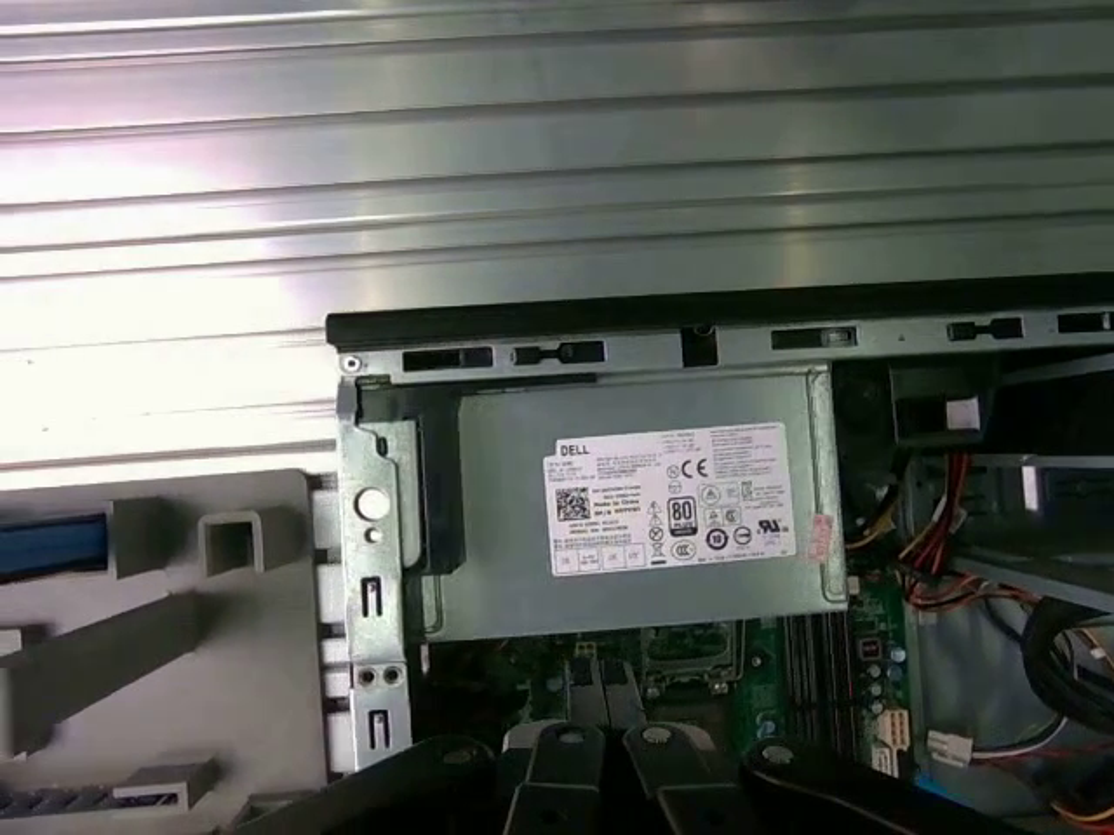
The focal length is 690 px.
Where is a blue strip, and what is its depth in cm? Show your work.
Position in the image: (53, 548)
Endpoints: (49, 521), (56, 573)
Size in the image = sqrt((56 - 49)**2 + (573 - 521)**2) = 52 px
True size ~ 2.4 cm
Depth = focal length * true size / size in the image = 690 * 2.4 / 52 = 31.8 cm
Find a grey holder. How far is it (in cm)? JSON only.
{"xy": [176, 681], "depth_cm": 35.9}
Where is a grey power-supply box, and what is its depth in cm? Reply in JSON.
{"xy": [627, 505], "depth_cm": 21.6}
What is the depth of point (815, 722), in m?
0.351
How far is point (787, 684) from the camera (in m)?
0.353
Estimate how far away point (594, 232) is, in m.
0.382
